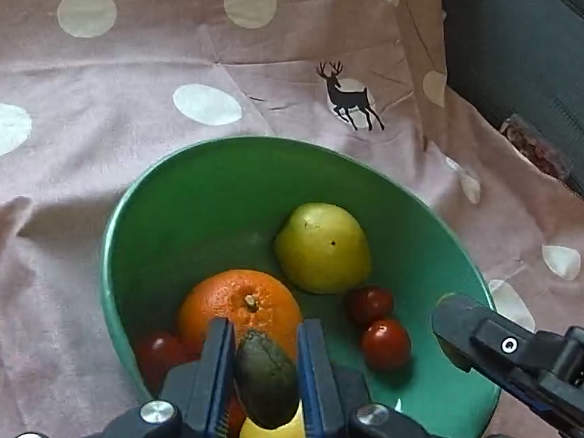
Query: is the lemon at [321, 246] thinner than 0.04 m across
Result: No
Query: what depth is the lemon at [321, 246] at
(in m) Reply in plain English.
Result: Seen from the camera, the lemon at [321, 246] lies at a depth of 0.235 m.
